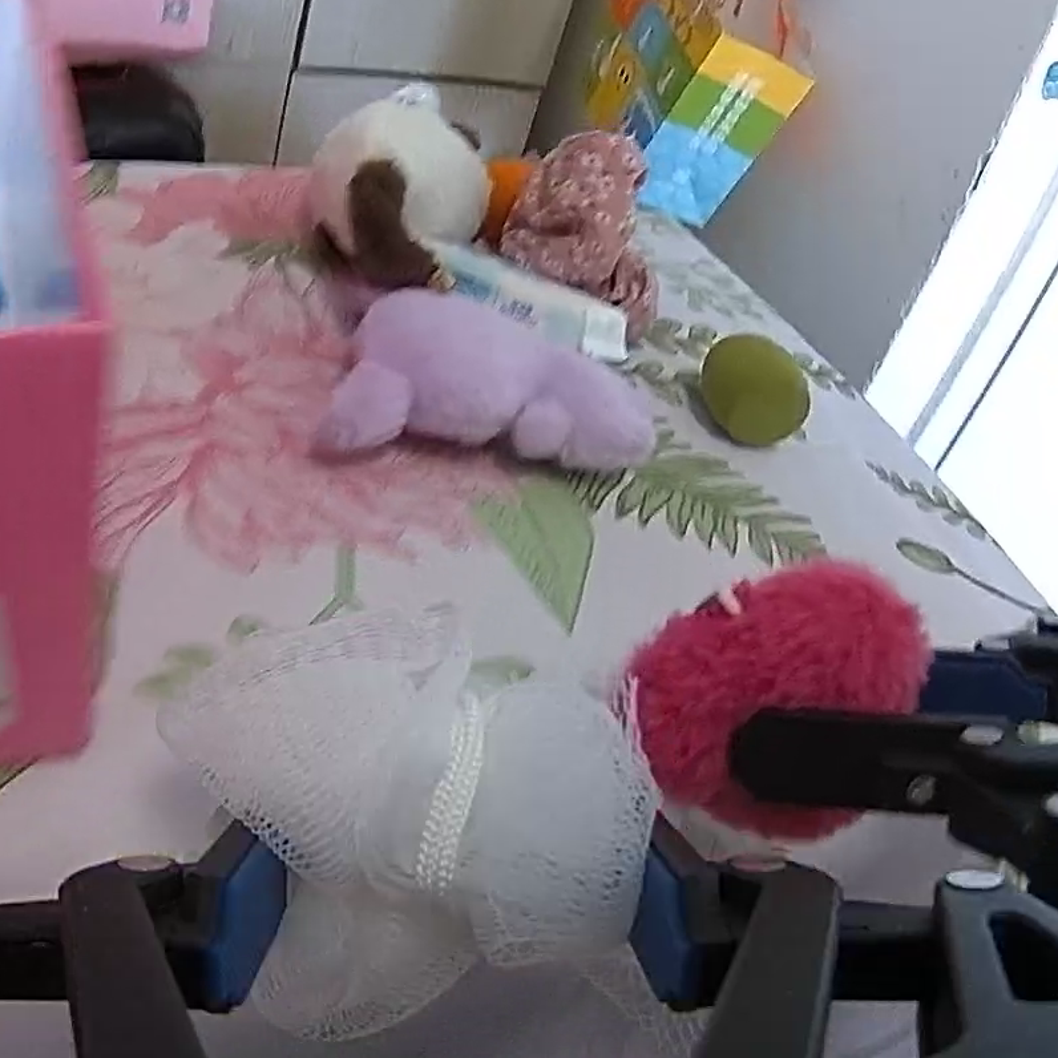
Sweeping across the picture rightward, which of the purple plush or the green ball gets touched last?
the green ball
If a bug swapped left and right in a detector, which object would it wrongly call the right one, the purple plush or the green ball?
the purple plush
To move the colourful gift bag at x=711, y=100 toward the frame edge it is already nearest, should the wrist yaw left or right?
left
